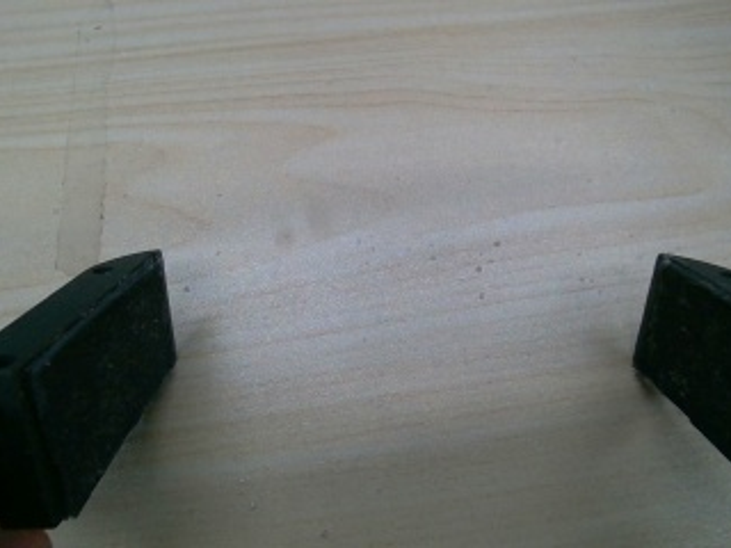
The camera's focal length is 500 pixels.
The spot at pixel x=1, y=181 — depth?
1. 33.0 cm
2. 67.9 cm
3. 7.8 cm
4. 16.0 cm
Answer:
4
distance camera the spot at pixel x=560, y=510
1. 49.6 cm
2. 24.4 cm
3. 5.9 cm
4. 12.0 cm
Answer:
4
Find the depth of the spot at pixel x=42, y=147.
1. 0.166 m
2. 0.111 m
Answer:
1
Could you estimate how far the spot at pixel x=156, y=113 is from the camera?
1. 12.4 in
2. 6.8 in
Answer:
2
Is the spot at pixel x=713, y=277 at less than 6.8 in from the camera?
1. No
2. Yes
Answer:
2
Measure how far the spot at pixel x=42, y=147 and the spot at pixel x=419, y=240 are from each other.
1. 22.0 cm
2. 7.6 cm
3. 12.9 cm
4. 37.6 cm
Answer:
3
